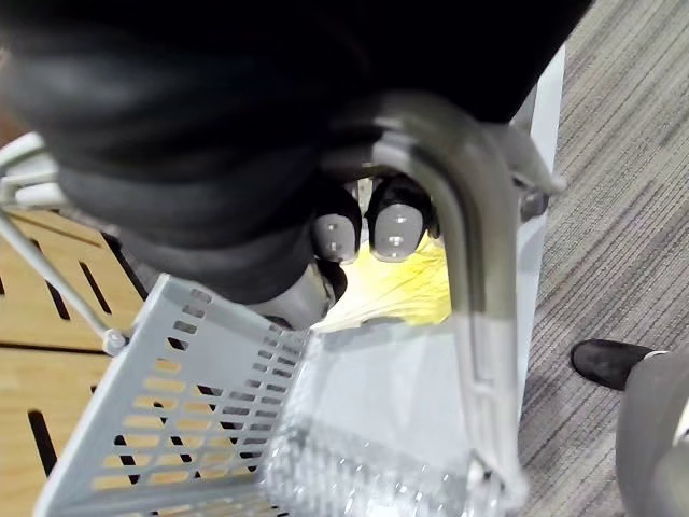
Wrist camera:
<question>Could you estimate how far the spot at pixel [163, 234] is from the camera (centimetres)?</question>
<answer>Close to 6.1 cm.</answer>
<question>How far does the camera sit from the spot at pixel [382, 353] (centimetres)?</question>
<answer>Around 33.1 cm.</answer>
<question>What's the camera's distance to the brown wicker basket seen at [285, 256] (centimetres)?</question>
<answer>There isn't a brown wicker basket in this view.</answer>
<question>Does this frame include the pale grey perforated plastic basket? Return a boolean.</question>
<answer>true</answer>
